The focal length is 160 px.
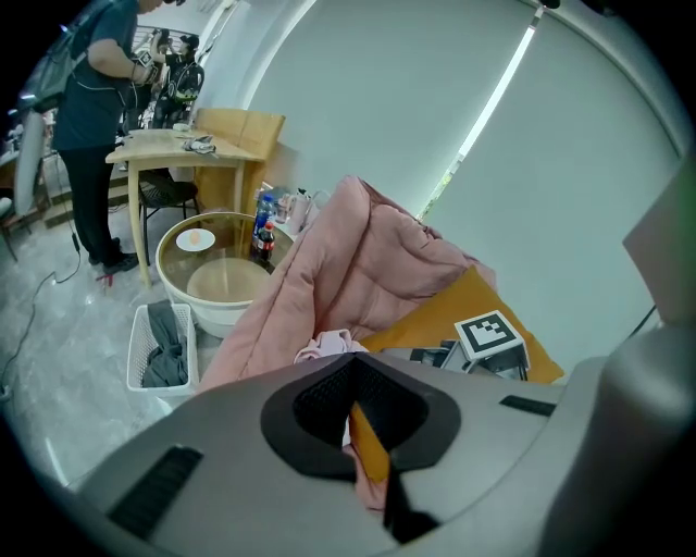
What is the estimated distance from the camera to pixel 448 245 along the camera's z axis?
50.4cm

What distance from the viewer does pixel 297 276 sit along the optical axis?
34.1 cm

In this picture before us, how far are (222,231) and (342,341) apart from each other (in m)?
1.061

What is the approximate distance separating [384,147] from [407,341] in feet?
2.986

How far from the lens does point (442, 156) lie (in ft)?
2.040

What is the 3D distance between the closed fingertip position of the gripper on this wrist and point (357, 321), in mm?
424

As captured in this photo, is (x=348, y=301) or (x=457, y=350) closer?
(x=457, y=350)

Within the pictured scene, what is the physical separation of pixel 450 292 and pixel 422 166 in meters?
0.653

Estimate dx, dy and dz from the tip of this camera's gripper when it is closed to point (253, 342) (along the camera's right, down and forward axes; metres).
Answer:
(-0.180, 0.064, 0.148)

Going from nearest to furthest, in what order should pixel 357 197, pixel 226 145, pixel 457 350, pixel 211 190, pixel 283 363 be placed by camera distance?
pixel 457 350, pixel 283 363, pixel 357 197, pixel 226 145, pixel 211 190

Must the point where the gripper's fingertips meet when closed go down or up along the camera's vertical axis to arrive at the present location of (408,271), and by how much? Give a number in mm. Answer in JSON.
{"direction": "up", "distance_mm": 70}

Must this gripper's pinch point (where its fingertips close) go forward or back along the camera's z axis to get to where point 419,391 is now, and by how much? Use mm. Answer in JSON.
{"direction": "back", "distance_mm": 50}

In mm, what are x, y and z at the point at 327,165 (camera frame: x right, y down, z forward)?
(-135, -678, 886)

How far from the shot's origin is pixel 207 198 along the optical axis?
109.6 centimetres

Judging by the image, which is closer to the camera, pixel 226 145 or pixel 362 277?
pixel 362 277

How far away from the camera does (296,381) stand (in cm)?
6.9

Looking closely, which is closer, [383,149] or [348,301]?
[348,301]

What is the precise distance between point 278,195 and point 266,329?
982 millimetres

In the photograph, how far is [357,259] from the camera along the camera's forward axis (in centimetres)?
49.1

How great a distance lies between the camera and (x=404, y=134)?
65.5 cm

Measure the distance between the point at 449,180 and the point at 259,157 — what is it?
1.023 m

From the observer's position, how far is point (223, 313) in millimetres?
435

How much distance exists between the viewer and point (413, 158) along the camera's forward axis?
684mm

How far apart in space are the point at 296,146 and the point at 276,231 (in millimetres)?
643

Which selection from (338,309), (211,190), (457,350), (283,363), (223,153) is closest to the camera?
(457,350)

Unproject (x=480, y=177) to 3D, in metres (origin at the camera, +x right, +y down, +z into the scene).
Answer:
(0.572, -0.436, 0.544)

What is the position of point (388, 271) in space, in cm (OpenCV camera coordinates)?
(12.1, -1.7, 50.4)
